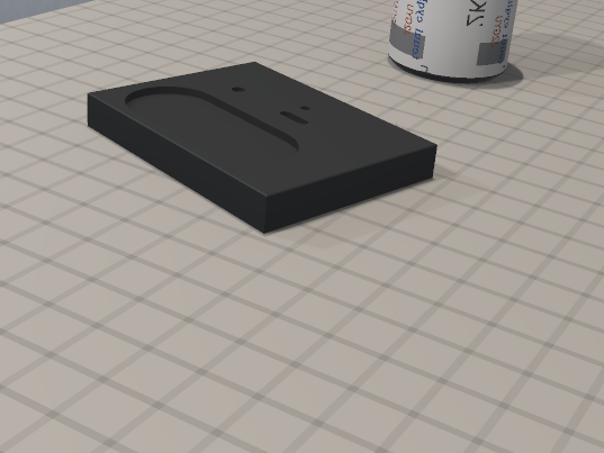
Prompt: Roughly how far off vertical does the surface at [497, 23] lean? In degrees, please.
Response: 0 deg.

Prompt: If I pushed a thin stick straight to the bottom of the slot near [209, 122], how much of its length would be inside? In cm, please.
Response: 0.4 cm.

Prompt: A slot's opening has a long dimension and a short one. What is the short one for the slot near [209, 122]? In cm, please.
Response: 4.4 cm.

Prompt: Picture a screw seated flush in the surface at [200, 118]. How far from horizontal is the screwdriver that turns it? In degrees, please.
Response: 90 deg.

